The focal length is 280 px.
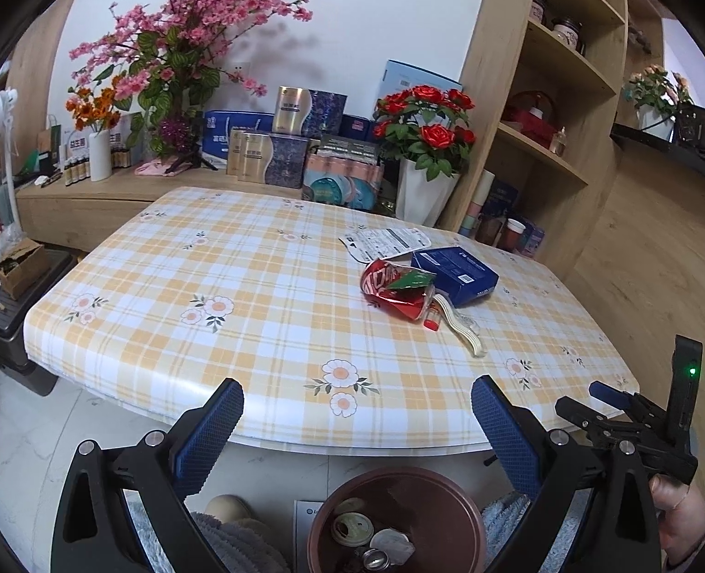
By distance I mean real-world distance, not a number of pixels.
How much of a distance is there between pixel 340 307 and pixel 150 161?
105.8cm

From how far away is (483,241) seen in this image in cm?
86.0

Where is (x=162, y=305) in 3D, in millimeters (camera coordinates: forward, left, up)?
(301, 242, -21)

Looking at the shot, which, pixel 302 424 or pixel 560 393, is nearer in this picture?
pixel 302 424

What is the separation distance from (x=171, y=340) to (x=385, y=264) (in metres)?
0.30

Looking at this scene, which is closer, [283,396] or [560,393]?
[283,396]

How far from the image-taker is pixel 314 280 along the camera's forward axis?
42.2cm

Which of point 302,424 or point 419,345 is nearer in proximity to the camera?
point 302,424

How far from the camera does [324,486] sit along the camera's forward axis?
0.57 meters

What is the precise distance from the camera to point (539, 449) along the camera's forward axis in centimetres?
5.7

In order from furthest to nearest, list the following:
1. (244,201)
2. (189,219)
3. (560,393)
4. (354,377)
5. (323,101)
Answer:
(323,101), (244,201), (189,219), (560,393), (354,377)

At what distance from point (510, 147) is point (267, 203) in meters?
0.95

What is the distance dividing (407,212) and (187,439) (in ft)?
2.60

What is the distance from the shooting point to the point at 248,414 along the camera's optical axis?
9.24 inches

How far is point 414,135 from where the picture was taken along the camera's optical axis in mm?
625

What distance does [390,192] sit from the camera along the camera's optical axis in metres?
0.96

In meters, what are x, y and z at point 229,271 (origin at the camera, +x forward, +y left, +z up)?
(0.391, 0.181, 0.024)

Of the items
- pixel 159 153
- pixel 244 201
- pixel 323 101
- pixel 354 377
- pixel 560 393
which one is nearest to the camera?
pixel 354 377

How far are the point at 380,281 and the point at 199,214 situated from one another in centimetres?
40.8

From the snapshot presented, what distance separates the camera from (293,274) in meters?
0.42

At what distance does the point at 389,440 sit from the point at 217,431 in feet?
0.71

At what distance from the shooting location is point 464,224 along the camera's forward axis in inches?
31.42

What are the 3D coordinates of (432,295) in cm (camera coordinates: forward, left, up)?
(38.1, -11.0, -1.1)
